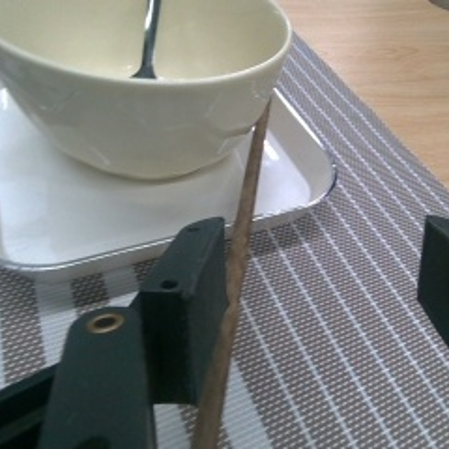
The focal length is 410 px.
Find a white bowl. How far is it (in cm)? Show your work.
Location: (148, 128)
Edge pixels: (10, 89), (272, 89)
Size in the image = 272 − 10 = 262 px
Actual size ≈ 9.4 cm
Distance from the camera = focal length × actual size / size in the image = 410 × 9.4 / 262 = 14.7 cm
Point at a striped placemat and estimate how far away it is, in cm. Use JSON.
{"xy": [347, 378], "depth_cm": 14.7}
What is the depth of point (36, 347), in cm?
13.3
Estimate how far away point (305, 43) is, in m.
0.328
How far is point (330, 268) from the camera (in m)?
0.179
